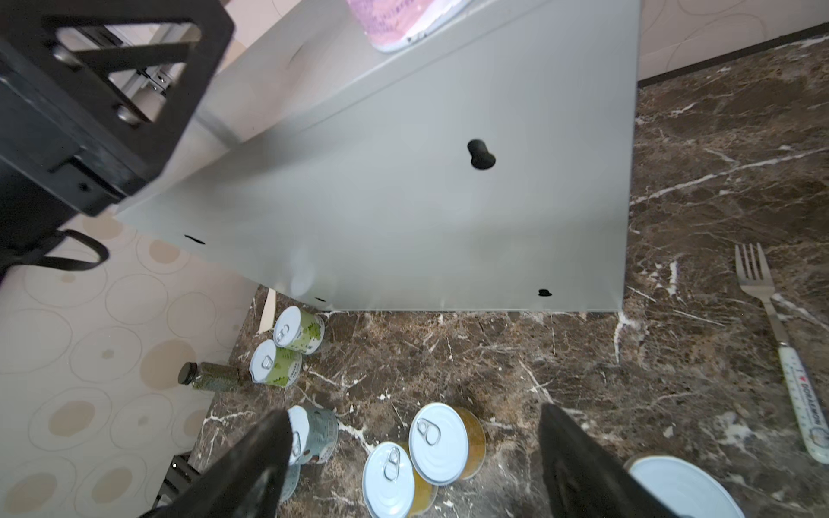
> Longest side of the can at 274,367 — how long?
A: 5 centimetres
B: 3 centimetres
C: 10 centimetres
C
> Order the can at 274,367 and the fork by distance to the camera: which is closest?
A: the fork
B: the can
A
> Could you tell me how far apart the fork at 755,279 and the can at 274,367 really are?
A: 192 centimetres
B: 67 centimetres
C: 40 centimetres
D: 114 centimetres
B
